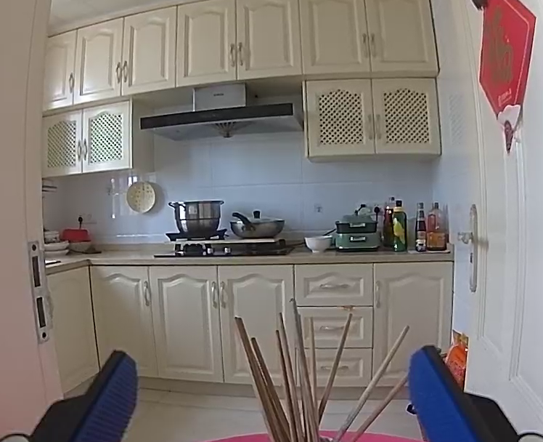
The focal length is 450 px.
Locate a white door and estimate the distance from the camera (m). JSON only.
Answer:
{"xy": [522, 227], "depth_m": 0.821}

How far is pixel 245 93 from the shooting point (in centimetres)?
249.9

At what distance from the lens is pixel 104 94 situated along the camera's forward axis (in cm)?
262.1

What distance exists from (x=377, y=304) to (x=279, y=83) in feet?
4.38

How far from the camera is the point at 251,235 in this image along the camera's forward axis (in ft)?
8.25

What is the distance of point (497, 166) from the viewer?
3.235 ft

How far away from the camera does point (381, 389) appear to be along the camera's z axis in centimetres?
219.6

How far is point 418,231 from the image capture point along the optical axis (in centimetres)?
228.6

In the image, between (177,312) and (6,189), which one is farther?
(177,312)

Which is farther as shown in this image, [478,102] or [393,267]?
[393,267]

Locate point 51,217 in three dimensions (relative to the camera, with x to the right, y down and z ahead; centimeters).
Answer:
(-155.3, -4.1, 292.0)

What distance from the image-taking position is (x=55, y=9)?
7.725ft

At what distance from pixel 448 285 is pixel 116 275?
1.82 m

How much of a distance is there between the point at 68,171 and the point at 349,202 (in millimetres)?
1848

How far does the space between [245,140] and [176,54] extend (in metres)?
0.68

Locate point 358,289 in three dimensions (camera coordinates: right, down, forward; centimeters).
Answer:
(43.6, 34.2, 221.2)

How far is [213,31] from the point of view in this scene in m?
2.46

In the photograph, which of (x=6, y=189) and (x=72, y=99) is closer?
(x=6, y=189)
